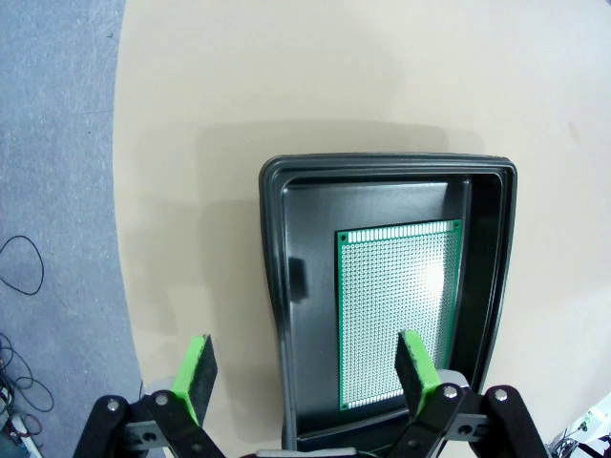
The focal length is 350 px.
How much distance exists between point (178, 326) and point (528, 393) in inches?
13.25

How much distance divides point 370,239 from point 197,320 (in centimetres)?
10.1

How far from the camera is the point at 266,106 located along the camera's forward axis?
0.508 ft

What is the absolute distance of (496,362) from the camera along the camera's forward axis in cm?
24.3

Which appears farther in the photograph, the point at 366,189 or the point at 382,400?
the point at 382,400

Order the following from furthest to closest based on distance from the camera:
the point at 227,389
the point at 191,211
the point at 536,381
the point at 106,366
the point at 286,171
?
1. the point at 106,366
2. the point at 536,381
3. the point at 227,389
4. the point at 191,211
5. the point at 286,171

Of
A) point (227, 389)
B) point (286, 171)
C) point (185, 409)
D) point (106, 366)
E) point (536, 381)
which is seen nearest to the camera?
point (185, 409)

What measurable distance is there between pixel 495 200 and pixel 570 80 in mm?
166

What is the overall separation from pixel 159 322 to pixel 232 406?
0.225ft

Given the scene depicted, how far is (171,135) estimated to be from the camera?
146mm

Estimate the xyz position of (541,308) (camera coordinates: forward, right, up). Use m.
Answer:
(0.247, 0.206, -0.065)

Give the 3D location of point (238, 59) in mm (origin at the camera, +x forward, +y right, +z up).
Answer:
(146, -32, 82)

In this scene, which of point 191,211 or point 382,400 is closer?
point 191,211

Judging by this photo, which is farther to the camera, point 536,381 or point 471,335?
point 536,381

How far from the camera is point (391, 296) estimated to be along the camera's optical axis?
0.195 meters

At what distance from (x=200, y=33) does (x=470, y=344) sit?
0.237 m

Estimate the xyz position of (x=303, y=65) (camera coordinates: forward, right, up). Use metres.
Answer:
(0.155, -0.001, 0.082)

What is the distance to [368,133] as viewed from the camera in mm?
171

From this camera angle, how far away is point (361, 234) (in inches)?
7.08

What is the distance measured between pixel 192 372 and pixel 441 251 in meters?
0.155

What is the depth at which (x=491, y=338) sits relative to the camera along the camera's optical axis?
0.186 metres

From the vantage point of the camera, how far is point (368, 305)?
0.629 feet

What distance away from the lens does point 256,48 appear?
147 millimetres
